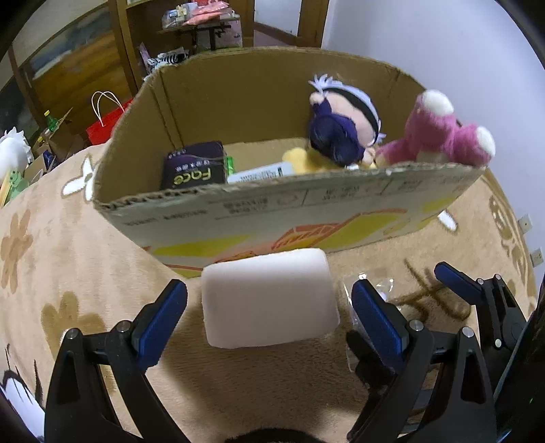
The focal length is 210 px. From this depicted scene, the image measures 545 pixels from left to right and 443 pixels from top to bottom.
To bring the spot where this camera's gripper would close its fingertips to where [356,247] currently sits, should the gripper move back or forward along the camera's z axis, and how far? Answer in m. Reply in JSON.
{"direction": "forward", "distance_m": 0.041}

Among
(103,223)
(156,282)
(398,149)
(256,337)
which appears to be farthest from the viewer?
(103,223)

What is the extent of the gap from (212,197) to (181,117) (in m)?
0.15

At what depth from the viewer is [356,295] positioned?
10.2 centimetres

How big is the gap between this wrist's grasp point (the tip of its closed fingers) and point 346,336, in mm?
80

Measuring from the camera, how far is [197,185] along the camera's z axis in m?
0.12

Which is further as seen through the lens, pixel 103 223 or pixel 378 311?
pixel 103 223

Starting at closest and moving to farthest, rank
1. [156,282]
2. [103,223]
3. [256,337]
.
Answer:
[256,337]
[156,282]
[103,223]

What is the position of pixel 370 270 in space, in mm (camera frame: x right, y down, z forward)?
(87, 41, 164)

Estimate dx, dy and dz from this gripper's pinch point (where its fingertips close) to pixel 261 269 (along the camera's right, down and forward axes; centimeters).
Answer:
(-0.4, -1.0, -2.0)

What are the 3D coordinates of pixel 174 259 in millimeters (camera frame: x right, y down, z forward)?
(-55, 21, 112)

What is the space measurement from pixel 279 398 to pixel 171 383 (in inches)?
3.23

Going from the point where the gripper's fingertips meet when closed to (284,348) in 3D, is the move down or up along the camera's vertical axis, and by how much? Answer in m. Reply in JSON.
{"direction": "down", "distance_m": 0.057}

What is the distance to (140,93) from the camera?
98mm

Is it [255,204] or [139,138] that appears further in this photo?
[139,138]

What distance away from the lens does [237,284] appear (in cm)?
10.8

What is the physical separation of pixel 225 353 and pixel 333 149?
0.16 m

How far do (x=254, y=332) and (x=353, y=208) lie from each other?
8.0 centimetres

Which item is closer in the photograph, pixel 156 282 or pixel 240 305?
pixel 240 305

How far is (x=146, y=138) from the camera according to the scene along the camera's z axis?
0.364ft

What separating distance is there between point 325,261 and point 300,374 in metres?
0.09

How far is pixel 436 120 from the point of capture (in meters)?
0.08

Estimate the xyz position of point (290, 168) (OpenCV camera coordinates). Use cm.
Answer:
(1.3, -3.3, 12.7)

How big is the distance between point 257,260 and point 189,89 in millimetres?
153

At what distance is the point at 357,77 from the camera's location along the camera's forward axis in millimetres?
161

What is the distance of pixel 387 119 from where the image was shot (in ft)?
0.66

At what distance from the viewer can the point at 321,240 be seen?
0.13 metres
